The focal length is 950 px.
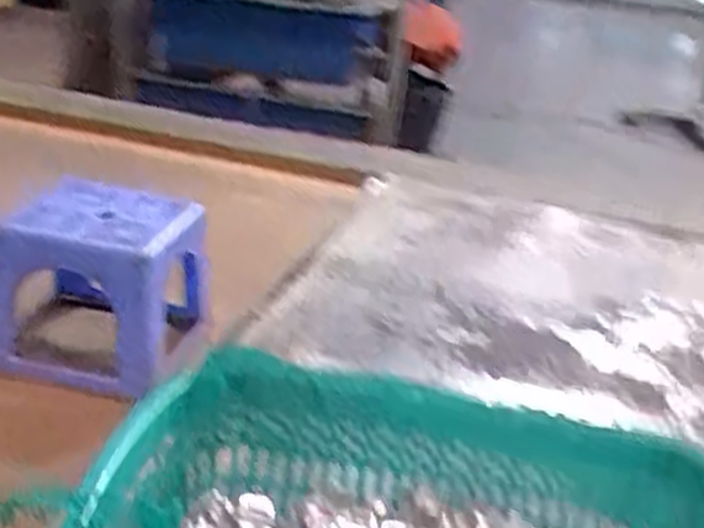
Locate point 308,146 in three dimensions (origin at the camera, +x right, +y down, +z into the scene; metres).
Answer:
(-0.108, -0.294, 2.361)

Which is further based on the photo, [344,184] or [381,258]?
[344,184]

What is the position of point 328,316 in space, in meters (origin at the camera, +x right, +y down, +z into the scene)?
(-0.032, 0.072, 1.308)

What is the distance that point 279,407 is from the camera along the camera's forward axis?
754 mm

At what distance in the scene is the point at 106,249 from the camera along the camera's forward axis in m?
1.23

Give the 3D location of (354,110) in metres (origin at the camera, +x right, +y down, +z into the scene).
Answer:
(0.007, -0.428, 2.639)

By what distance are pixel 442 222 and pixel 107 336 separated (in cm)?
60.5

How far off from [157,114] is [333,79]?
518mm

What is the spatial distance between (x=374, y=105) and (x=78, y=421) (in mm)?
1509

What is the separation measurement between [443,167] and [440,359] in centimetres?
94.3

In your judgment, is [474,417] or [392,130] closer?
[474,417]

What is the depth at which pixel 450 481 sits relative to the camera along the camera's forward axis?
75.5cm

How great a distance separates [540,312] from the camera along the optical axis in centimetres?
136.2

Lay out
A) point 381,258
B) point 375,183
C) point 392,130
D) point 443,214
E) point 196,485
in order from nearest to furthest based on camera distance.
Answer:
1. point 196,485
2. point 381,258
3. point 443,214
4. point 375,183
5. point 392,130

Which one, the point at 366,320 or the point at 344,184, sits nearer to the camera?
the point at 366,320

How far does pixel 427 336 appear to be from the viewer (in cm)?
122.5

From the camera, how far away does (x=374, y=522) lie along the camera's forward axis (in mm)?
688

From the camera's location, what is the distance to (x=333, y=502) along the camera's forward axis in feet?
2.37

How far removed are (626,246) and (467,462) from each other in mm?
965

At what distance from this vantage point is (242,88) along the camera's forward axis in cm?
287.8

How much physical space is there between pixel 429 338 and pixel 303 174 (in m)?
1.02

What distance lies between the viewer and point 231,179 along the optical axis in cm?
231.2

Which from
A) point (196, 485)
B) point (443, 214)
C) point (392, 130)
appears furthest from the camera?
point (392, 130)
